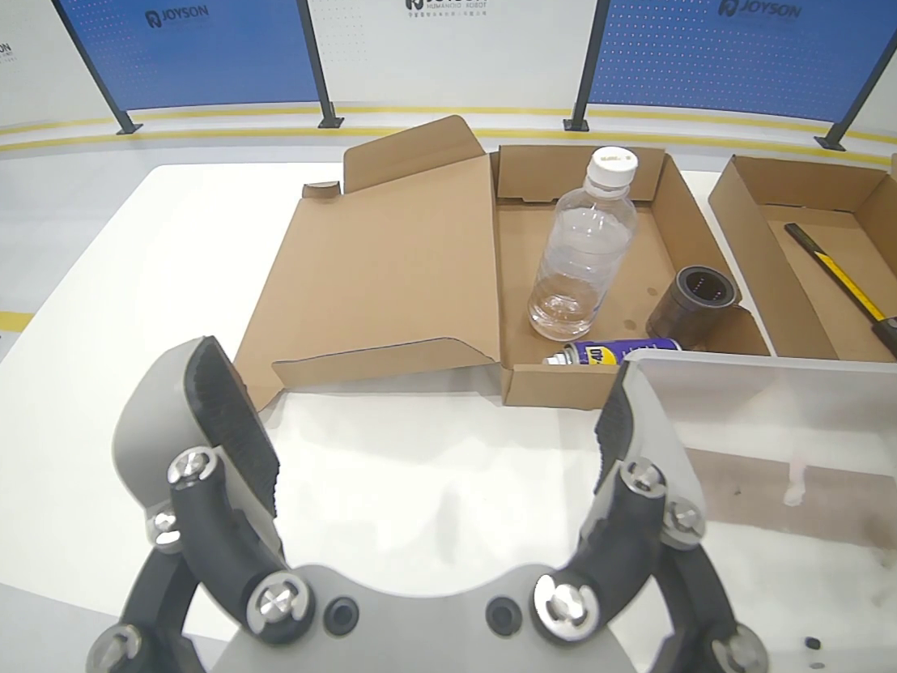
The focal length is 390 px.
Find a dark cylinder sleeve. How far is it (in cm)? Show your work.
Position in the image: (686, 312)
Edges: (666, 291), (715, 324)
Size in pixels = √((715 − 666)² + (324 − 291)²) = 59 px
Actual size ≈ 5.0 cm
Distance = focal length × actual size ÷ size in pixels = 390 × 5.0 ÷ 59 = 33.1 cm
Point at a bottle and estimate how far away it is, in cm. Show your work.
Position in the image: (593, 228)
Edges: (551, 233), (624, 254)
Size in pixels = √((624 − 551)² + (254 − 233)²) = 76 px
Actual size ≈ 5.8 cm
Distance = focal length × actual size ÷ size in pixels = 390 × 5.8 ÷ 76 = 29.8 cm
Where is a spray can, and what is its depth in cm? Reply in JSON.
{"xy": [582, 351], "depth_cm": 33.4}
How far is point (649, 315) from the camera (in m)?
0.40
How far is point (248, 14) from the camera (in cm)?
197.0
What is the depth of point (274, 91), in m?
2.30
